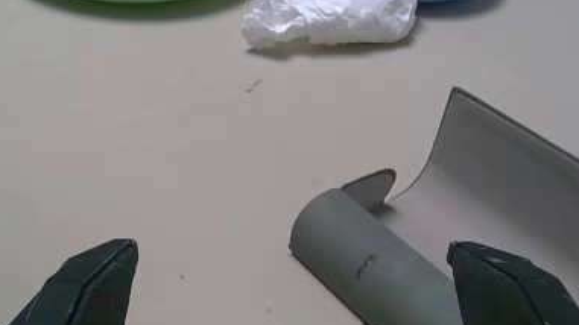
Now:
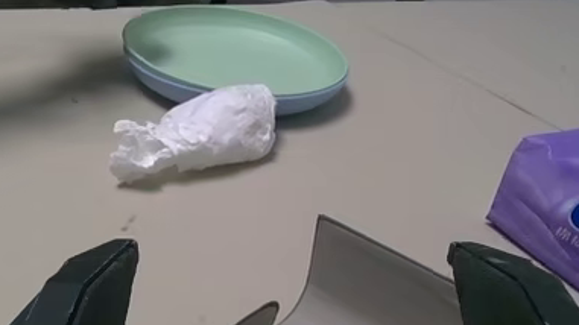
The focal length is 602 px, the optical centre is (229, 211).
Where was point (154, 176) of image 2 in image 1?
[284, 45]
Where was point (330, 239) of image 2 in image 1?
[461, 113]
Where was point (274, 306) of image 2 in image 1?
[390, 174]
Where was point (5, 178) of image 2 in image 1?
[139, 32]
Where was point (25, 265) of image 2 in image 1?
[151, 110]
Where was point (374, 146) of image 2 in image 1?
[524, 44]
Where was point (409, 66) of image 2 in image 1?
out of view
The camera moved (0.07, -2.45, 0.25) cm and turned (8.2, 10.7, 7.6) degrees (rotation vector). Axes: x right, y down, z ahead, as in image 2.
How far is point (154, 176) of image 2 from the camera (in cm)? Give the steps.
Same point in image 1: (284, 45)
Lens distortion: small
Corrected for the turn = (284, 45) rotated by (-8.2, -10.7, -7.6) degrees = (155, 136)
Parallax in y = 136 - 176 = -40 px
Pixels from centre = 136 - 211 = -75 px
Depth = (focal length · move down - pixels from centre · move ahead) / parallax = (602 · (-2.45) - (-75) · 0.25) / (-40) = (-1474.9 - (-18.75)) / (-40) = -1456.15 / (-40) = 36.4 cm
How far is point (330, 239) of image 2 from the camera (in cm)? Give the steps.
Same point in image 1: (461, 113)
Lens distortion: small
Corrected for the turn = (461, 113) rotated by (-8.2, -10.7, -7.6) degrees = (329, 182)
Parallax in y = 182 - 239 = -57 px
Pixels from centre = 182 - 211 = -29 px
Depth = (focal length · move down - pixels from centre · move ahead) / parallax = (602 · (-2.45) - (-29) · 0.25) / (-57) = (-1474.9 - (-7.25)) / (-57) = -1467.65 / (-57) = 25.7 cm
